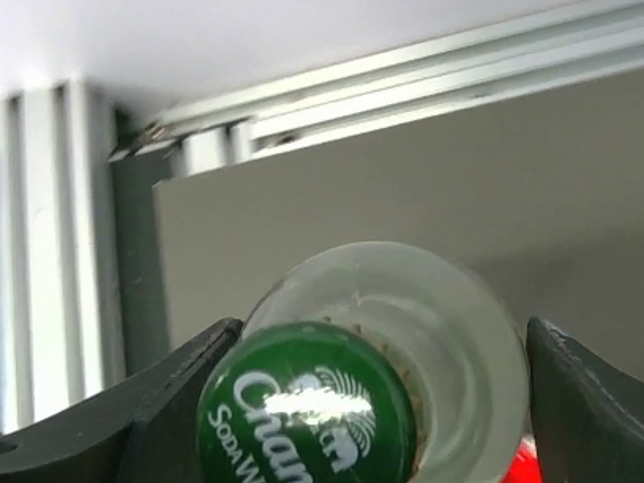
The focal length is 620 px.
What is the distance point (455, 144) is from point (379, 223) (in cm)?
5.5

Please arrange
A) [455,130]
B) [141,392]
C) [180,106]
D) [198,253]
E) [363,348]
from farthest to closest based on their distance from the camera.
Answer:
[180,106] → [198,253] → [455,130] → [141,392] → [363,348]

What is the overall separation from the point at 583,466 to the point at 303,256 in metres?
0.223

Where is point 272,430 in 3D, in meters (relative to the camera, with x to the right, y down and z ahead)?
(-0.006, 0.021, 0.071)

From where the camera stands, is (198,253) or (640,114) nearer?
(640,114)

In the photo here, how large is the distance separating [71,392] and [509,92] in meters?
0.272

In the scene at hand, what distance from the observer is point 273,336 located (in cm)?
7.4

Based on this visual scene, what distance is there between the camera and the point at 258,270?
31.8cm

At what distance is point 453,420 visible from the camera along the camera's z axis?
108mm

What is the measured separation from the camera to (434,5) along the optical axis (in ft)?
1.120

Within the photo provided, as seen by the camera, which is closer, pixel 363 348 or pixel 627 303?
pixel 363 348

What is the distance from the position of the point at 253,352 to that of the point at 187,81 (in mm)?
337

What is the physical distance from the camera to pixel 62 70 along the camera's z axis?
36.2 cm

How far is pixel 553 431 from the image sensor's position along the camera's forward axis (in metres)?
0.115

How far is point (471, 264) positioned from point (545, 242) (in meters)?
0.036

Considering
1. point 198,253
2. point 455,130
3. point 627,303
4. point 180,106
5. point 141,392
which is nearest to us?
point 141,392

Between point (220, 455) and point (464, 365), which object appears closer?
point (220, 455)

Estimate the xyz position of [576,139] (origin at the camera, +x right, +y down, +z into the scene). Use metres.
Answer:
(0.123, -0.049, 0.288)

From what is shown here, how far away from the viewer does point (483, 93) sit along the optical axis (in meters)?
0.331

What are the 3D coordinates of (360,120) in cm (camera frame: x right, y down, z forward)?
(2.2, -6.8, 35.0)

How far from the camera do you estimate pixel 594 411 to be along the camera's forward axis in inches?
3.58

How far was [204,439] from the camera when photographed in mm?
74

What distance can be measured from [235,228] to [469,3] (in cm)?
18.0
